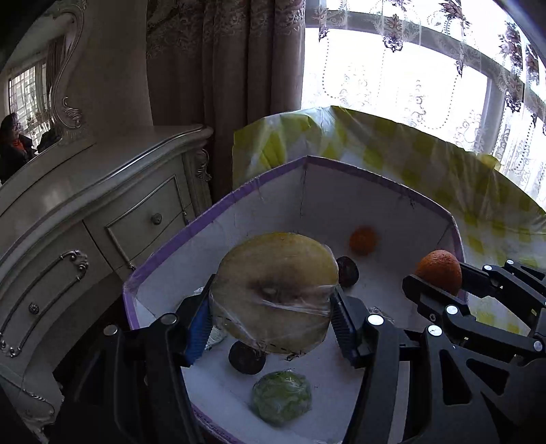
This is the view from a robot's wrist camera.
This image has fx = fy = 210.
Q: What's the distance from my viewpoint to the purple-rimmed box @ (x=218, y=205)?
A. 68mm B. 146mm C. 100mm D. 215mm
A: D. 215mm
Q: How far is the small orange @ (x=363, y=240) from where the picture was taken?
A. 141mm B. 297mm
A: B. 297mm
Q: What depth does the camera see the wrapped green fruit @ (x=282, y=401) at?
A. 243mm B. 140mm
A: B. 140mm
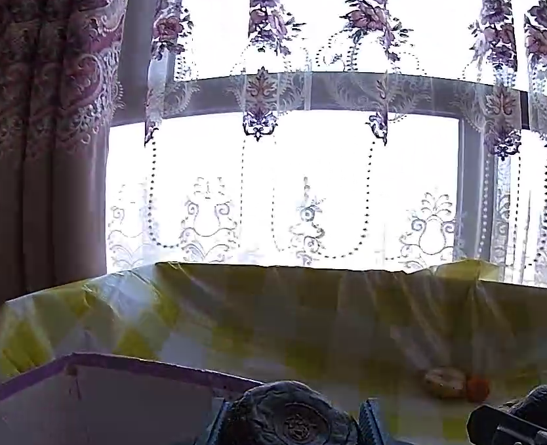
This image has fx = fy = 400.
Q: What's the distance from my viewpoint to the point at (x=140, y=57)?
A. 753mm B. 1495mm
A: A. 753mm
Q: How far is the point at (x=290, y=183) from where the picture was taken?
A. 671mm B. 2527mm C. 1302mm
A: A. 671mm
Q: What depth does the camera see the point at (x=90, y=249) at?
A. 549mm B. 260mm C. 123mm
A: A. 549mm
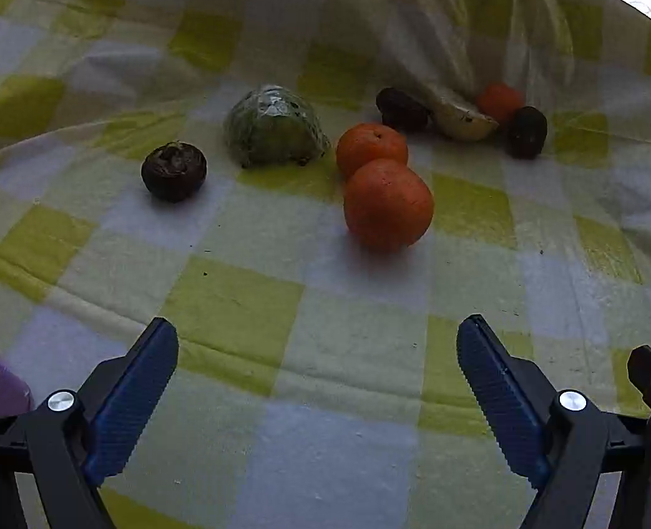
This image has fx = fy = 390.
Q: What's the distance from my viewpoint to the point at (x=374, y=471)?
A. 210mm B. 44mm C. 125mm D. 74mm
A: C. 125mm
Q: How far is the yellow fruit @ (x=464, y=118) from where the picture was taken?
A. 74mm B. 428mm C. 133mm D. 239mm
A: D. 239mm
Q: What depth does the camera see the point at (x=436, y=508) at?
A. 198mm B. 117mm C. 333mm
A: B. 117mm
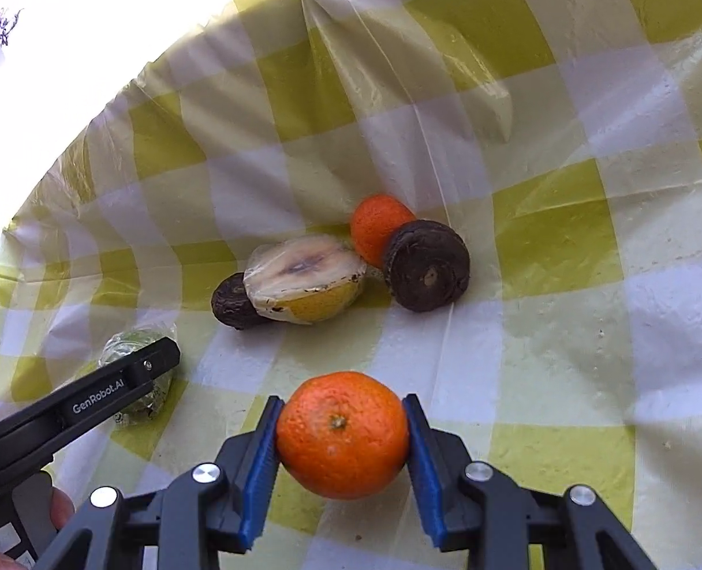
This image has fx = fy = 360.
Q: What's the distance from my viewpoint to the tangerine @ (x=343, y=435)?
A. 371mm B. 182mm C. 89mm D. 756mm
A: C. 89mm
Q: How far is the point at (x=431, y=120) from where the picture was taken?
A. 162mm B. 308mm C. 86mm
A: A. 162mm
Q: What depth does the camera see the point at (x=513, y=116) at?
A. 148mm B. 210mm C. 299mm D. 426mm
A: A. 148mm
